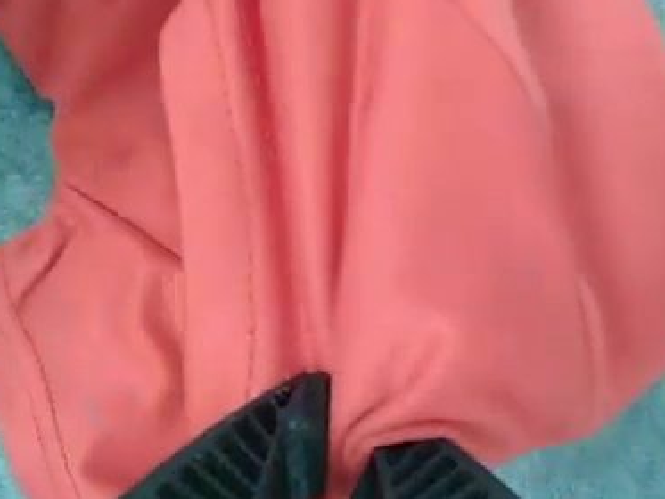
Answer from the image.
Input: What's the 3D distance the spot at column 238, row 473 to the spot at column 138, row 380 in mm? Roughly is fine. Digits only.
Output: 96
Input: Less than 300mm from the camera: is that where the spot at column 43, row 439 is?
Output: Yes.
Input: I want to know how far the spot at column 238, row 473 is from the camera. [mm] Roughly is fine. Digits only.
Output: 109
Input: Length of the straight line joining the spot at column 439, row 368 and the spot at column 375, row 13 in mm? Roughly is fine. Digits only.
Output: 66
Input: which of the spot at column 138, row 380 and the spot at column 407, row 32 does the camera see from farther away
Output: spot at column 138, row 380
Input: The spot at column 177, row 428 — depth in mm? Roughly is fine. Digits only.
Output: 195
